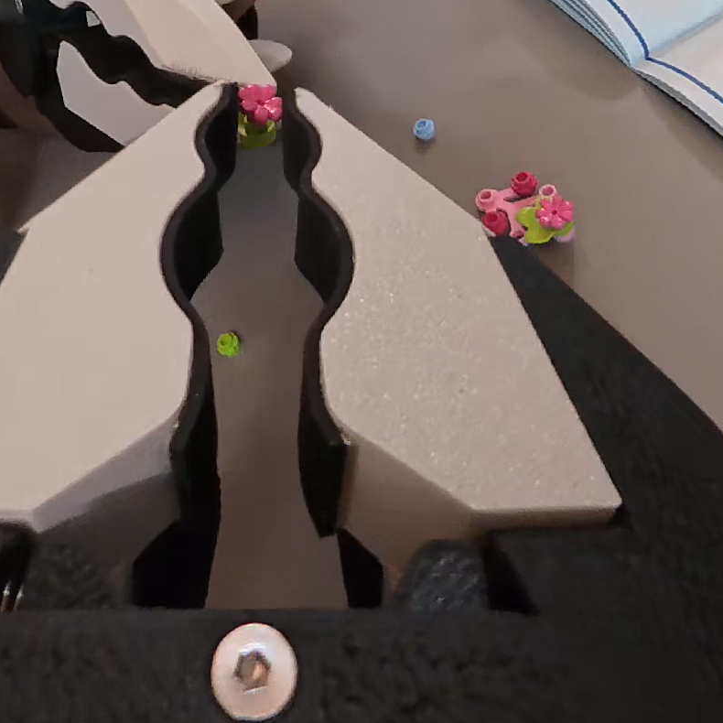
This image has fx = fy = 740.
What margin of depth does the spot at <378, 535> have over the spot at <469, 646> in meters? Return JSON.

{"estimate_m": 0.020}

What's the z-distance of the spot at <686, 263> from the camera in meters? Return JSON.

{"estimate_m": 0.200}

The spot at <431, 707> — depth in meters? Return JSON.

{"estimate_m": 0.057}

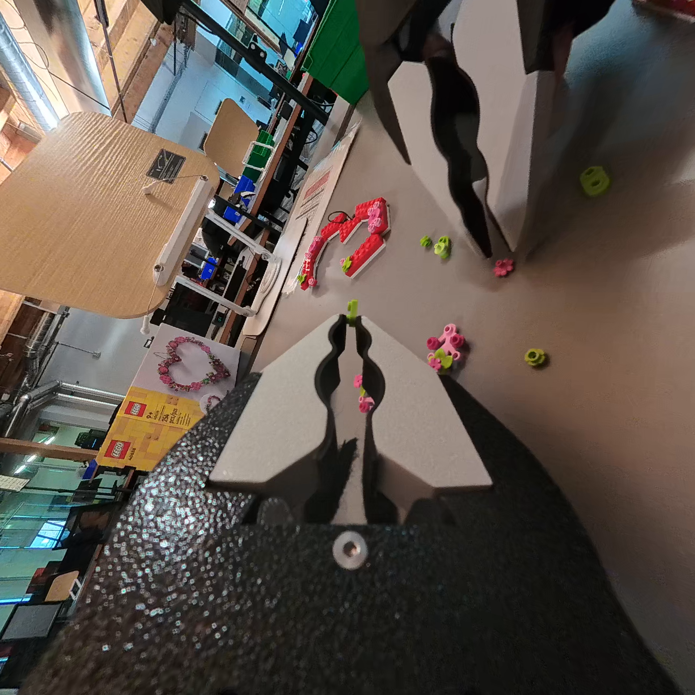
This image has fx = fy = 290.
What margin of depth does the spot at <80, 555> have over the spot at <618, 693> in meters? Return JSON.

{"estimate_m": 3.318}

What's the z-distance of the spot at <276, 256> from the camera in meters? Return JSON.

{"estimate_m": 0.597}

The spot at <22, 502> — depth in meters? Return JSON.

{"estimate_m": 4.887}

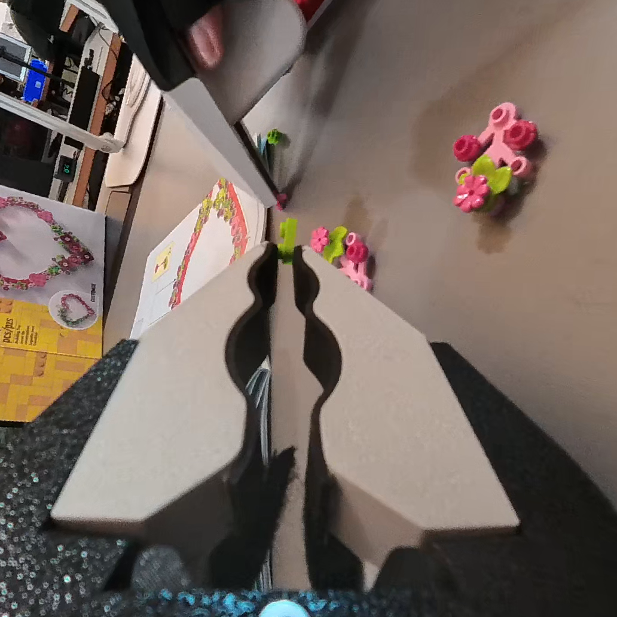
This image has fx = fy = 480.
What margin of depth does the spot at <405, 243> have over the spot at <150, 430> in meters? Return JSON.

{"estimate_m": 0.084}

What's the z-distance of the spot at <547, 149> from the camera in meters? Return JSON.

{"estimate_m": 0.127}

The spot at <497, 381> — depth in meters? Return JSON.

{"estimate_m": 0.126}

